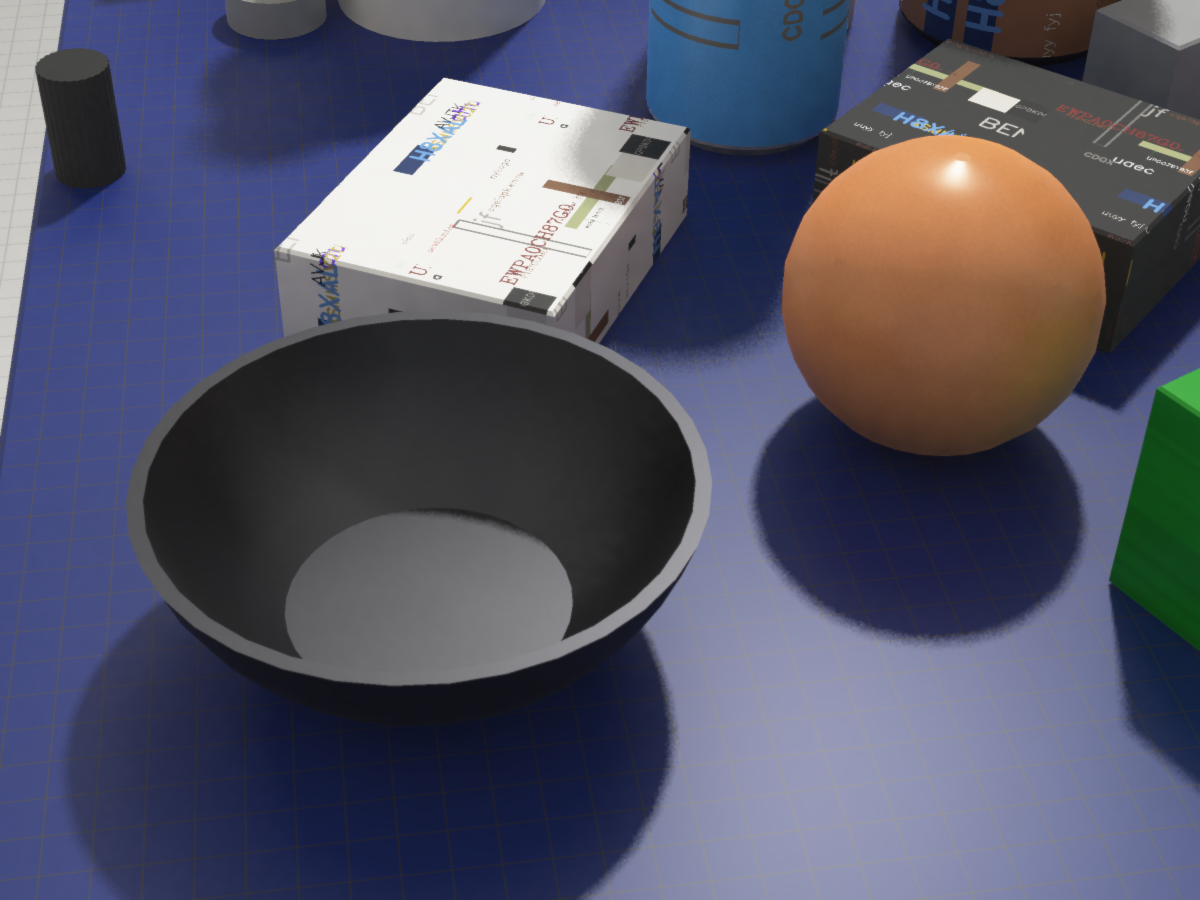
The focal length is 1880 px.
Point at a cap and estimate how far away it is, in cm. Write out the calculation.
Position in the image: (81, 117)
Edges: (69, 49), (92, 187)
Size in the image = √((92 − 69)² + (187 − 49)²) = 140 px
Actual size ≈ 3.5 cm
Depth = focal length × actual size ÷ size in the image = 1880 × 3.5 ÷ 140 = 47.0 cm
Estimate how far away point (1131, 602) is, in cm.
37.2
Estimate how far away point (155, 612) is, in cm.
36.6
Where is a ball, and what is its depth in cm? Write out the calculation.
Position in the image: (943, 295)
Edges: (829, 409), (1058, 181)
Size in the image = √((1058 − 829)² + (409 − 181)²) = 323 px
Actual size ≈ 6.5 cm
Depth = focal length × actual size ÷ size in the image = 1880 × 6.5 ÷ 323 = 37.8 cm
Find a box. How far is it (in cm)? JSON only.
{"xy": [492, 215], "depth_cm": 43.2}
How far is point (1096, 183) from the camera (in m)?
0.44
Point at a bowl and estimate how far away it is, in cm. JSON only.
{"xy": [420, 513], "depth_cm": 38.4}
